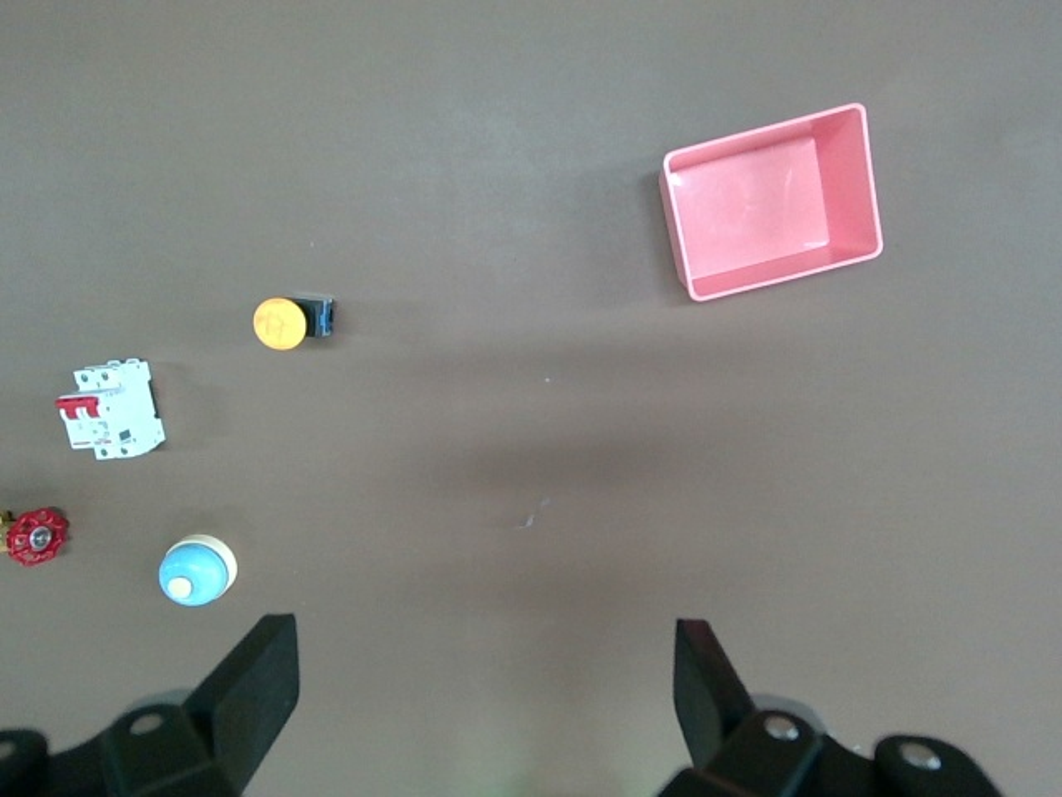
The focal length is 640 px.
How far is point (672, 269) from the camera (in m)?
0.541
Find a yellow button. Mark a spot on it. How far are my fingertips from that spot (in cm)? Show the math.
Where the fingertips would meet: at (492, 635), depth ≈ 16.4 cm
Yellow button: at (277, 316), depth ≈ 47.5 cm
Forward = object depth − fingertip depth = 47.5 − 16.4 = 31.1 cm
Right of the fingertips ≈ -18.0 cm
Down from the fingertips ≈ -12.3 cm
Straight-line distance = √(forward² + right² + down²) = √(31.1² + (-18.0)² + (-12.3)²) = 38.0 cm
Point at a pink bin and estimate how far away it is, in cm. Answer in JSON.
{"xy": [769, 206], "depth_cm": 52.7}
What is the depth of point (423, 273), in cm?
54.3
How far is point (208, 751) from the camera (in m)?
0.099
